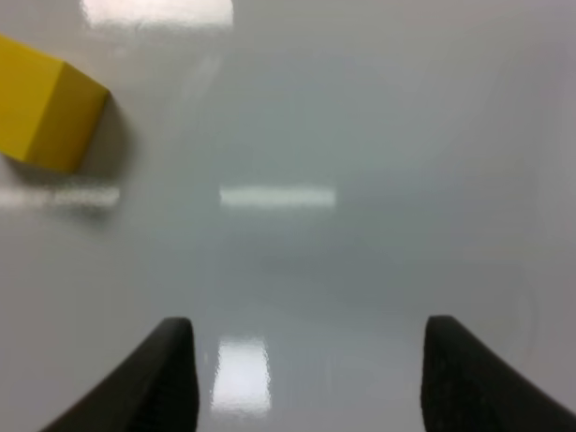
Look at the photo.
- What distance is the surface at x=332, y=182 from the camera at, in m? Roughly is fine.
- 0.26 m.
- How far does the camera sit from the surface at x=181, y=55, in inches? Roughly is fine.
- 10 in.
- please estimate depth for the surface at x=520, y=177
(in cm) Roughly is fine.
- 27 cm.
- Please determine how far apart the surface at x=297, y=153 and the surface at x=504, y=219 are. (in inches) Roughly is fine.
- 4 in.
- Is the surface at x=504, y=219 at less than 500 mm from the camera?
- Yep.
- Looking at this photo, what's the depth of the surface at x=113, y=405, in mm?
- 97 mm.
